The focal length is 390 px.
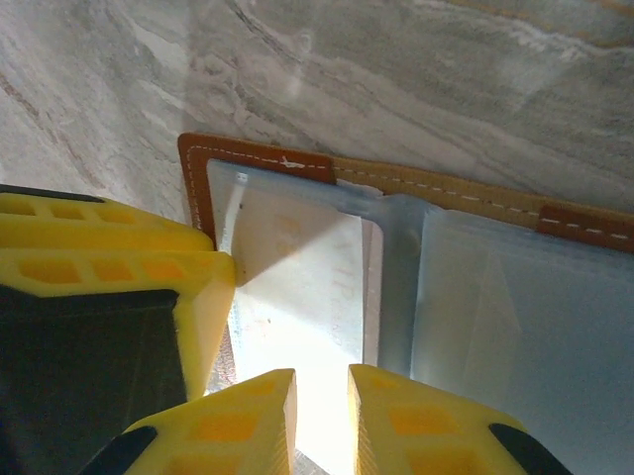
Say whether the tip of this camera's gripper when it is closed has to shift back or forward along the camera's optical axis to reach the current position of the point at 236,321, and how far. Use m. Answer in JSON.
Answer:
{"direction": "forward", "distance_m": 0.039}

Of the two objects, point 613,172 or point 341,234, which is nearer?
point 613,172

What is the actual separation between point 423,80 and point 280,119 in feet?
0.125

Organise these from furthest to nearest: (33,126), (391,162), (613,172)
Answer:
(33,126) → (391,162) → (613,172)

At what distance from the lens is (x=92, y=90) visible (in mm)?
146

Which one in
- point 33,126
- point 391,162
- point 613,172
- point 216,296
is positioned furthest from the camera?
point 33,126

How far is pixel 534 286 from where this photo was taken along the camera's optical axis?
0.066 meters

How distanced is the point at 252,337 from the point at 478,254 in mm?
83

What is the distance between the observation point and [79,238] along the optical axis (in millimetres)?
101

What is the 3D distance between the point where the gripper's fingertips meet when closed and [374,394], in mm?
22

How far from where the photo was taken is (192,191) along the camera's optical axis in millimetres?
126

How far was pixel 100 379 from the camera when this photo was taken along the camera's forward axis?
0.251 ft

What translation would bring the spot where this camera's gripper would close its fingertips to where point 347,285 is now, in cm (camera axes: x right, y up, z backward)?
(0.6, 2.4, 0.3)

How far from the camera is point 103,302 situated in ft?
0.243

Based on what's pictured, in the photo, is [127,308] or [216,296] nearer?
[127,308]

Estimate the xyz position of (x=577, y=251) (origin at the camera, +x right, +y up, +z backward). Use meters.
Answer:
(0.042, -0.002, -0.062)

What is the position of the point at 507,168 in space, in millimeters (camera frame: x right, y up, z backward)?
(34, 13, -70)

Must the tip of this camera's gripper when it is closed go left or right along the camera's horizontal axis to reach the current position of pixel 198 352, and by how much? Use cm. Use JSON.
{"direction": "left", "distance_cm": 3.0}

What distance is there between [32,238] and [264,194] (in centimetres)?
5.8

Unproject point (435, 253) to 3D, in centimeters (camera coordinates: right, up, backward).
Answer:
(2.3, -0.3, -7.6)

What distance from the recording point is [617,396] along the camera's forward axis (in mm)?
64

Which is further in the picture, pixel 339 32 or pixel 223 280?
pixel 223 280

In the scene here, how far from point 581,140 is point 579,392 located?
1.71 inches

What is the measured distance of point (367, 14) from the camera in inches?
2.92

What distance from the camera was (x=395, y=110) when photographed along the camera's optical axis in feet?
0.257

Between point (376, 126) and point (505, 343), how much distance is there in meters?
0.050

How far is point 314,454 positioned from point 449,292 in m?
0.085
